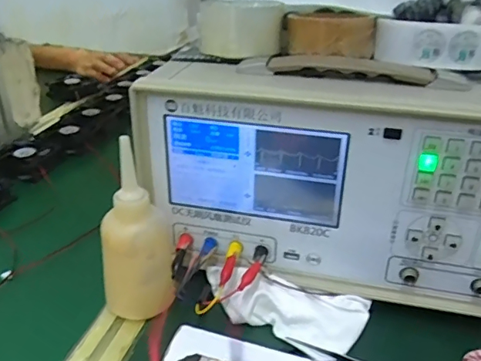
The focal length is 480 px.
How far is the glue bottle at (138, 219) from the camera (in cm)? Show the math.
Endpoints: (128, 135), (141, 320)
Physical span ~ 16.3 cm
Span in the image = sqrt((141 - 128)**2 + (320 - 135)**2) = 185 px
Distance from the camera = focal length * physical span / span in the image = 480 * 16.3 / 185 = 42.3 cm
